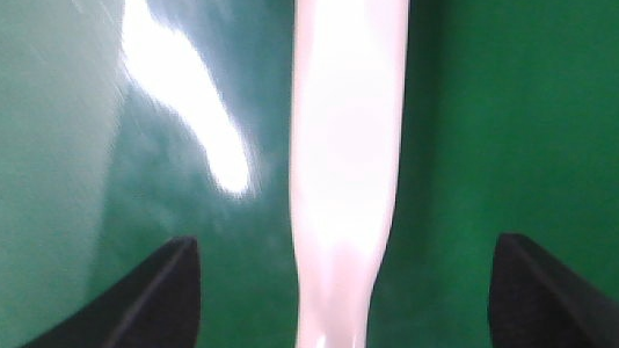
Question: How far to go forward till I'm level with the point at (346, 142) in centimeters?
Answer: Roughly 8 centimeters ahead of the tips.

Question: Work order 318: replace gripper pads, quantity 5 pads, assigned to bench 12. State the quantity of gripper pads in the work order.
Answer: The work order calls for 5 pads.

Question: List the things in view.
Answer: There is a long pale object, a shiny dark green surface and two dark gripper tips.

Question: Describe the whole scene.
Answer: A blurry close-up shows a long, pale object that narrows toward the bottom of the frame, against a dark green background. A bright streak of glare shines on the green surface to its left. Dark, out-of-focus gripper tips poke in at the lower left and lower right.

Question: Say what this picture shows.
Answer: A pale, pinkish-white elongated object stands out against a glossy dark green surface, with two dark gripper tips at the lower corners.

